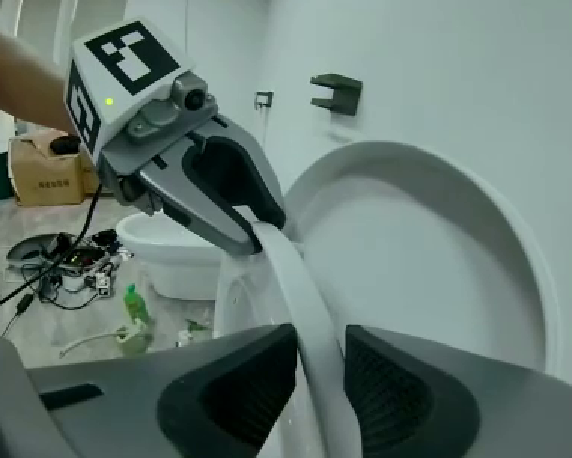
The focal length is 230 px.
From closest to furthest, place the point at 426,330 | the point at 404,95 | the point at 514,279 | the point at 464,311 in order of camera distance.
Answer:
the point at 514,279
the point at 464,311
the point at 426,330
the point at 404,95

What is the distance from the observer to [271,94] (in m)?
1.52

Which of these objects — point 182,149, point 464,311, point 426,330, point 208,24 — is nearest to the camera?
point 464,311

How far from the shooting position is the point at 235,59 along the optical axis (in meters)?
2.23

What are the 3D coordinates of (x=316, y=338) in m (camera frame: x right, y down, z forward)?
(0.014, 0.054, 0.105)

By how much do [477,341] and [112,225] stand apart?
2284 mm

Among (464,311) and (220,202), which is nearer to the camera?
(464,311)

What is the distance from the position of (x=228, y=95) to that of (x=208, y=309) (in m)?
2.33

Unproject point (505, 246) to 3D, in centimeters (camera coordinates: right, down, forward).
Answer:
(11.3, 1.1, 8.6)

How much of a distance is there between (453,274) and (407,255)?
1.59 inches

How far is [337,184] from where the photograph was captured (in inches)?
9.51

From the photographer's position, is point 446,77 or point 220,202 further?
point 446,77

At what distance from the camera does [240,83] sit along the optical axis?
2374mm

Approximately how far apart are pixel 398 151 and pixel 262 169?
11.1cm

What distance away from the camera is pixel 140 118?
14.7 cm

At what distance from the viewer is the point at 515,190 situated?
21.9cm

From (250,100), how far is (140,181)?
9.135 feet

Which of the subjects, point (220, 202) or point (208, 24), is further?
point (208, 24)

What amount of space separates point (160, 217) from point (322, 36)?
1.17m

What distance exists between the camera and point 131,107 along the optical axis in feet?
0.46

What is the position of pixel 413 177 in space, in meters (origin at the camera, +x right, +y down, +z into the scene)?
(0.094, -0.039, 0.149)

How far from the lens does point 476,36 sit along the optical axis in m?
0.23

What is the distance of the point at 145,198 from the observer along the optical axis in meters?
0.18
